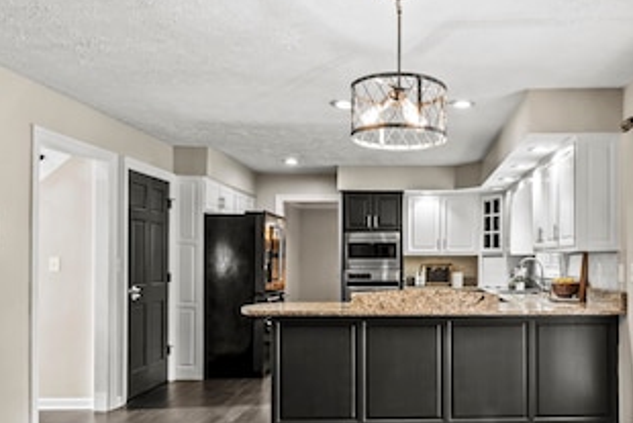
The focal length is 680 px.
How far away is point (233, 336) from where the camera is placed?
750 cm

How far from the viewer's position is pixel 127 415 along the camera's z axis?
229 inches

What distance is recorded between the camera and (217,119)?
6180 mm

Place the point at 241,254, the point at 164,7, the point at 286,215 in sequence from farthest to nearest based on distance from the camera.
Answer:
the point at 286,215
the point at 241,254
the point at 164,7

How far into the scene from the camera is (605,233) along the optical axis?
15.0ft

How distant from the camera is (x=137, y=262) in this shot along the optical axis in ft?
21.3

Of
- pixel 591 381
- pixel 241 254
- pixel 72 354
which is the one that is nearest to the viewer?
pixel 591 381

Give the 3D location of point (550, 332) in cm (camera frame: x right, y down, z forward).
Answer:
(167, 86, 465)

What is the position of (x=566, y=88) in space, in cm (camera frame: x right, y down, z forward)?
(176, -86, 470)

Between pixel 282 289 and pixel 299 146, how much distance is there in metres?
2.03

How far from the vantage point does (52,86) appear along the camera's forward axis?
5.20 meters

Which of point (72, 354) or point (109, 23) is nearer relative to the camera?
point (109, 23)

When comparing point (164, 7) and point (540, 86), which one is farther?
point (540, 86)

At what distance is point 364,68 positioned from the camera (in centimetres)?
445

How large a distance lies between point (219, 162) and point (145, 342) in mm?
2210

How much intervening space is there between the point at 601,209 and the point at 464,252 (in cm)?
378

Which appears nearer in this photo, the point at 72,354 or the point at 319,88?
the point at 319,88

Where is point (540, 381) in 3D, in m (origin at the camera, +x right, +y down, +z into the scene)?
(1.60, 1.21, 4.64)

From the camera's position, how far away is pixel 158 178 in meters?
7.03

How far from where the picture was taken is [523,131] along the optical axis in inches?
194

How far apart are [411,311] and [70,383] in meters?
3.23

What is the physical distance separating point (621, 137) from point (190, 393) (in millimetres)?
4545

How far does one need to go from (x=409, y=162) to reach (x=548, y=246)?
3257 millimetres
